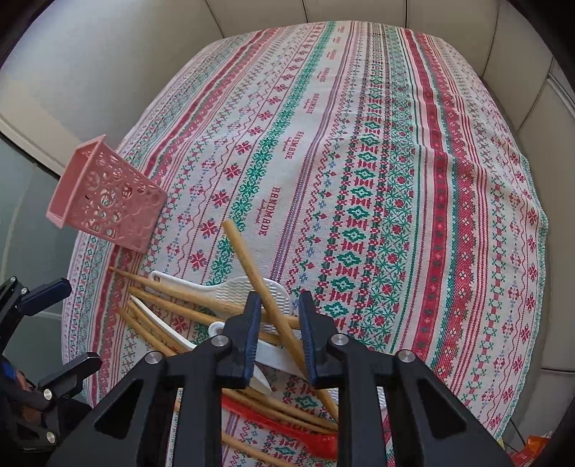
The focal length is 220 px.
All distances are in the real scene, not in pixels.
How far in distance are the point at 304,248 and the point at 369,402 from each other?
12.1 centimetres

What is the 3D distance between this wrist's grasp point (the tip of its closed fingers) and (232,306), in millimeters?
38

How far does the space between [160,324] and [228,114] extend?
244mm

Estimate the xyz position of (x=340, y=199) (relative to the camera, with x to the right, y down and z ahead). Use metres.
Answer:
(0.046, -0.033, 0.165)

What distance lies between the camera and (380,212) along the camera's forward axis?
6.09 inches

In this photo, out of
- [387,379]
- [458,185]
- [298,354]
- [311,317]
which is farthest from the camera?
[458,185]

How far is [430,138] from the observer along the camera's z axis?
16.5cm

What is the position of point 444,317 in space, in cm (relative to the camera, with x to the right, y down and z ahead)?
(11.8, 5.4, 12.0)

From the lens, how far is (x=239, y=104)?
23.7cm

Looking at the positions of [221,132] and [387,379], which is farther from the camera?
[221,132]

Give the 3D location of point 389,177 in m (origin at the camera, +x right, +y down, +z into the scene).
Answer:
(0.089, -0.053, 0.160)

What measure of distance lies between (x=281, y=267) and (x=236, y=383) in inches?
4.03

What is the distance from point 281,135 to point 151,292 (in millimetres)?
196

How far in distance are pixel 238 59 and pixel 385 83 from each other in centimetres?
26.0

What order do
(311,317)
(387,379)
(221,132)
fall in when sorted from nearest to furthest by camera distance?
1. (387,379)
2. (311,317)
3. (221,132)

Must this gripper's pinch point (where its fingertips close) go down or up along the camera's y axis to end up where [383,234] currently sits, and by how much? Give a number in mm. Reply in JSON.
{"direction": "up", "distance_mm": 42}

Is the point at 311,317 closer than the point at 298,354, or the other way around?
the point at 311,317

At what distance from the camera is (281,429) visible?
0.399ft

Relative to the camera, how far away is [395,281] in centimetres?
13.7

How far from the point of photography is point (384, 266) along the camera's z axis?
5.65 inches

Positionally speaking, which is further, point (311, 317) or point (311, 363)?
point (311, 317)

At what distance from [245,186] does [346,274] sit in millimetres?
112

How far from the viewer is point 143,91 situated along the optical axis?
1.508 feet

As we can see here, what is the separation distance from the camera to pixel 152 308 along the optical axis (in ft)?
0.58

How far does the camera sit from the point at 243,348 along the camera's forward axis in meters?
0.07

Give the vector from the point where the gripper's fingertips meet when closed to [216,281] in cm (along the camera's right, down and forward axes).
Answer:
(-5.2, -0.6, 4.0)

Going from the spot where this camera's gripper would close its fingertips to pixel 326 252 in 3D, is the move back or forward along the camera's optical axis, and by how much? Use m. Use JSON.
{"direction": "forward", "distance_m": 0.027}
